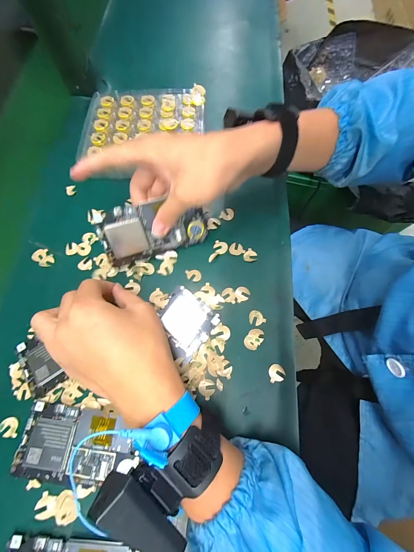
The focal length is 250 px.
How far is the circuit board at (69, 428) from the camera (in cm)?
24.9
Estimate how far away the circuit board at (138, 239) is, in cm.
29.5
